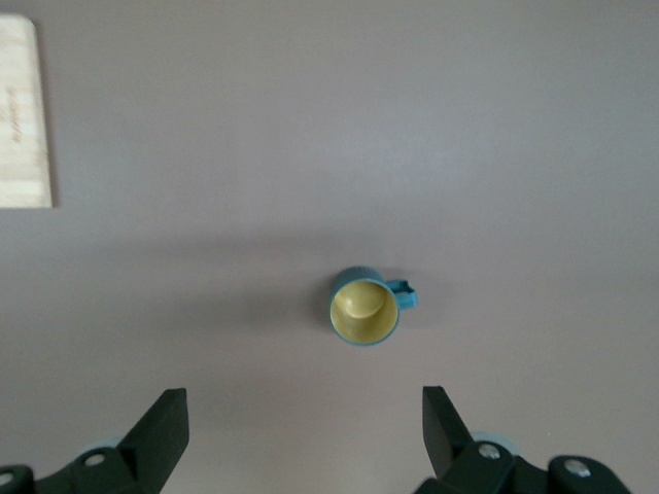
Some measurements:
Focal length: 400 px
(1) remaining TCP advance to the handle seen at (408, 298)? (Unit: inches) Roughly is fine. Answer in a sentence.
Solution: Projected onto the approach axis, the distance from the fingertips to the handle seen at (408, 298) comes to 12 inches.
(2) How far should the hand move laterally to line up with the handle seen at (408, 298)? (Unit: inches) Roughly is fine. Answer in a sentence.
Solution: The side-to-side move that centers the gripper on the handle seen at (408, 298) is 4 inches right.
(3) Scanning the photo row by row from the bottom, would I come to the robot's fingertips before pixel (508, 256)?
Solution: Yes.
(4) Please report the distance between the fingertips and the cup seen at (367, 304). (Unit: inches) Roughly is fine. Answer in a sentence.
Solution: From the end effector fingertips to the cup seen at (367, 304) it is 15 inches.
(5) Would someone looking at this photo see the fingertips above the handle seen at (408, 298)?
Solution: No.
